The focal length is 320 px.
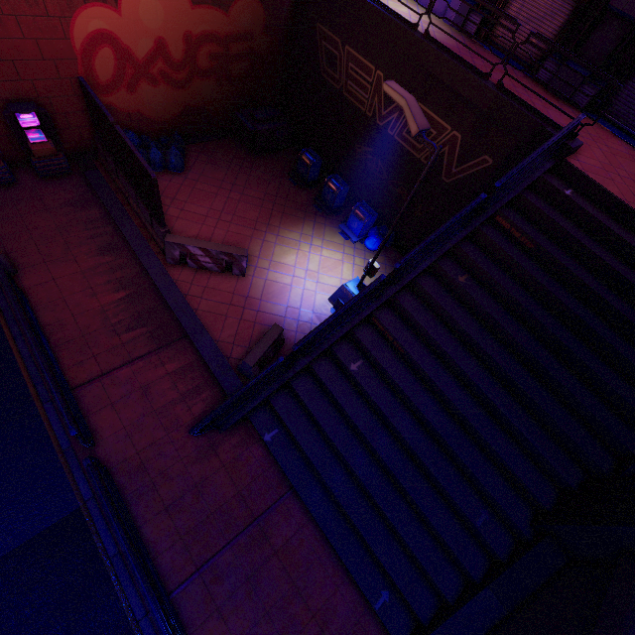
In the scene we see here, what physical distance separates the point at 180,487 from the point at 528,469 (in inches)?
308

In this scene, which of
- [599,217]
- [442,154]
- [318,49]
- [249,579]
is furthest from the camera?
[318,49]

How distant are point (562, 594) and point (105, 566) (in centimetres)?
878

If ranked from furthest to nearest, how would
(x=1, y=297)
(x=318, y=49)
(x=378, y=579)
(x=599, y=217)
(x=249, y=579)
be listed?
(x=318, y=49) > (x=1, y=297) > (x=599, y=217) > (x=378, y=579) > (x=249, y=579)

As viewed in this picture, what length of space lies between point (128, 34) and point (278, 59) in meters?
6.00

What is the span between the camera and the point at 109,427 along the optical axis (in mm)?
7500

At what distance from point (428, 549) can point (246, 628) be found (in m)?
4.07

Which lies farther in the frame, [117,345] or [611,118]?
[611,118]

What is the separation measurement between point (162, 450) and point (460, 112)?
12.5 metres

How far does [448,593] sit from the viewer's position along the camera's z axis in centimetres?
671

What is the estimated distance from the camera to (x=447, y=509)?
7242 millimetres

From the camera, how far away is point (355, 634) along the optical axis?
667cm

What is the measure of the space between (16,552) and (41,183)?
10.7m

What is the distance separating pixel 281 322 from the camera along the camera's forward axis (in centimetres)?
1012

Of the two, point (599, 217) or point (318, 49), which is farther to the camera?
point (318, 49)

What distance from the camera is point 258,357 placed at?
8367mm

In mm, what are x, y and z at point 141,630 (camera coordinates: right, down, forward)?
(-3365, 5981, 6066)

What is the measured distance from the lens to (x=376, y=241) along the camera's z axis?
12.6 metres

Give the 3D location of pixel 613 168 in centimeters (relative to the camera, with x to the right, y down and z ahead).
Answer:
(821, -414, 880)

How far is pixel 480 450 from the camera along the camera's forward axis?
7.39m

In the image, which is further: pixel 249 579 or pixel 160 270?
pixel 160 270

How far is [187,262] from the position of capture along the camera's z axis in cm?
1034

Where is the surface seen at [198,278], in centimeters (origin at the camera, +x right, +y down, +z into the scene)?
(-382, -126, 1022)
